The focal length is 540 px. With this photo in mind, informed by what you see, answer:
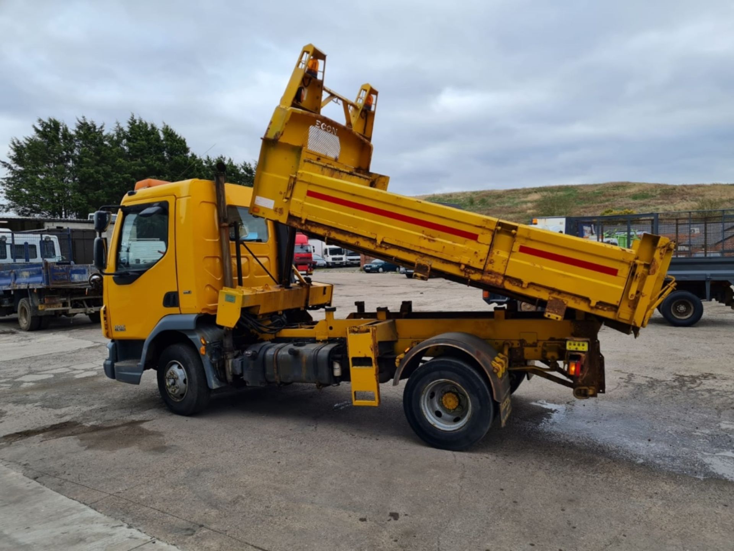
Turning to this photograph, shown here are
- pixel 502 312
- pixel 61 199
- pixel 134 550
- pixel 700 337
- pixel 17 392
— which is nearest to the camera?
pixel 134 550

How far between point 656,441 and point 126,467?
4.86m

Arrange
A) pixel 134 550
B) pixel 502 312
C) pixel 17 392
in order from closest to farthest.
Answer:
1. pixel 134 550
2. pixel 502 312
3. pixel 17 392

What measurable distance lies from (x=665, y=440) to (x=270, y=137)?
15.7 feet

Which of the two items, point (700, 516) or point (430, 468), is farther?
point (430, 468)

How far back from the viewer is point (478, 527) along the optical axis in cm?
356

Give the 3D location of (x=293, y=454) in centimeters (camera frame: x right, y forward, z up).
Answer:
(-68, 494, -164)

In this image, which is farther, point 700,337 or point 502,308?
point 700,337

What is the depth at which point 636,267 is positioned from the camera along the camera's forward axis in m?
4.28

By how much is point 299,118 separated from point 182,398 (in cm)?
338

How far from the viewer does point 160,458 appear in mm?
4887

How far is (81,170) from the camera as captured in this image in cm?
3825

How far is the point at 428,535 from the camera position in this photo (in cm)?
348

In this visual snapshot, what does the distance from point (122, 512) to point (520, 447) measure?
11.1 ft

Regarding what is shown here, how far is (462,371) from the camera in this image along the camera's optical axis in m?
4.79

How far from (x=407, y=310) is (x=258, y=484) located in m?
2.51

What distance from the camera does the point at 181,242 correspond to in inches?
233

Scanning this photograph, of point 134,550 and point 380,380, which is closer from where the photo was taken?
point 134,550

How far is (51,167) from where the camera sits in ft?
131

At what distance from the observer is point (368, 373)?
523cm

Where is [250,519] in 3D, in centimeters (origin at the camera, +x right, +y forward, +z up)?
(-80, 372, -169)

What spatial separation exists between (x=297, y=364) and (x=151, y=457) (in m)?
1.66

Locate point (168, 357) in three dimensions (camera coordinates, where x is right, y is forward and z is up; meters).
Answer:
(-2.30, 6.22, -0.95)
